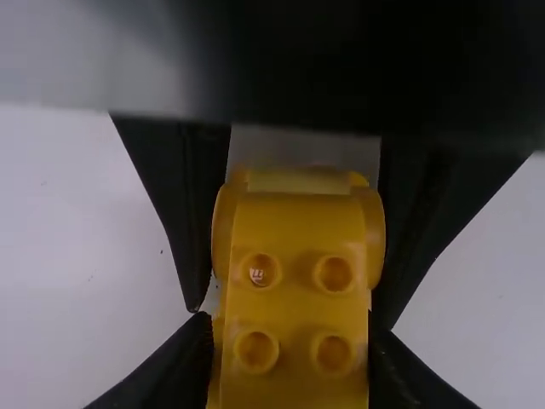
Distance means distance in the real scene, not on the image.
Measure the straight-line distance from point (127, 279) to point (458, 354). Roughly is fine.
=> Roughly 13 cm in a straight line.
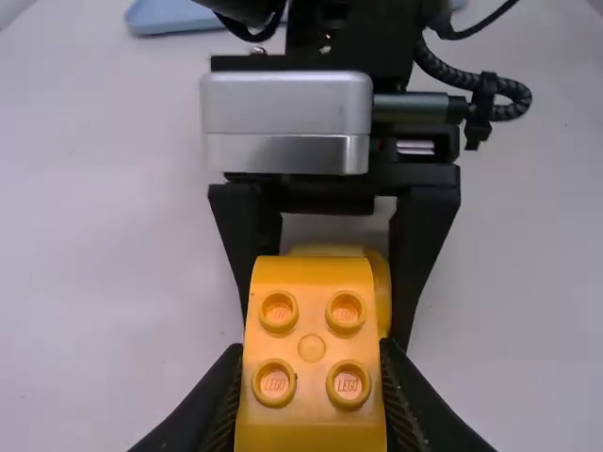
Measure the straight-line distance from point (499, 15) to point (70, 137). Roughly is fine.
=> Roughly 41 cm in a straight line.
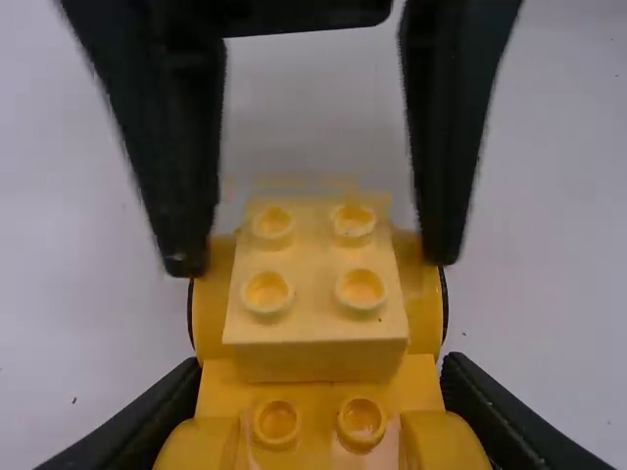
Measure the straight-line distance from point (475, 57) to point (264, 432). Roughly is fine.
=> Roughly 8 cm in a straight line.
